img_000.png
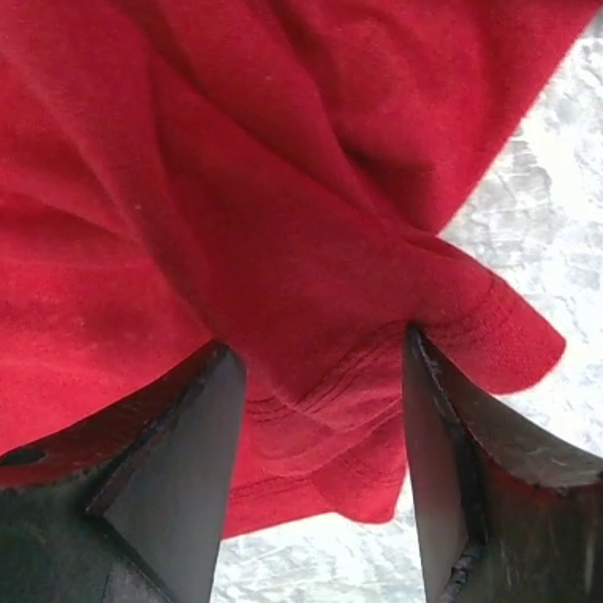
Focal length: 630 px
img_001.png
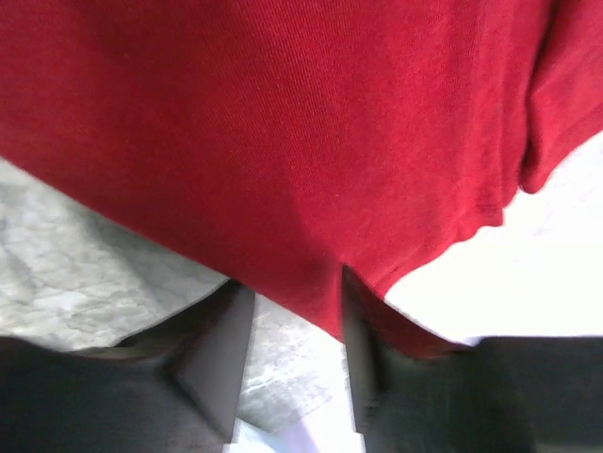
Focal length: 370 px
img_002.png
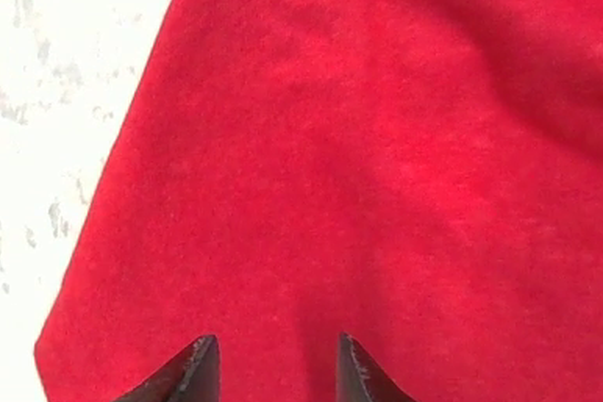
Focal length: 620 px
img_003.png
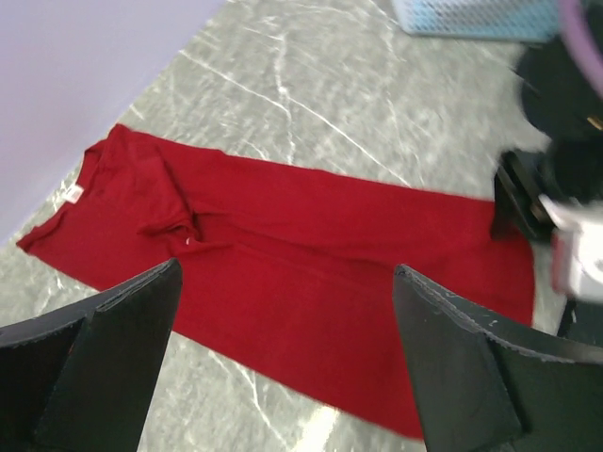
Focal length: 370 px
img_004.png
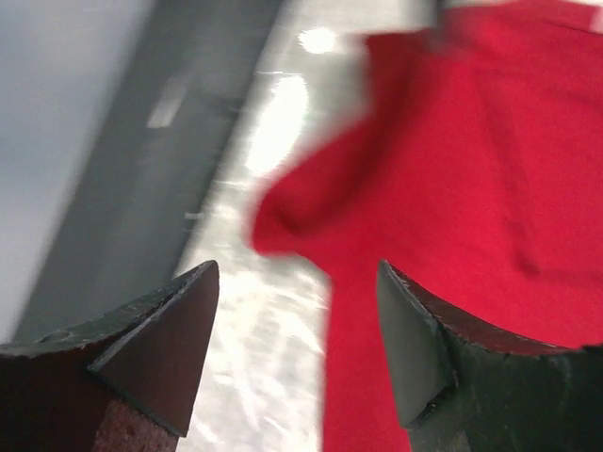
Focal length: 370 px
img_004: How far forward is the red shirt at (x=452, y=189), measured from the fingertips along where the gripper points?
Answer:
0.151 m
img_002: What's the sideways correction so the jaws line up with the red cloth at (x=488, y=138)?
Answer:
Right 0.061 m
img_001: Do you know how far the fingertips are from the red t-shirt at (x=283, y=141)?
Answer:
0.061 m
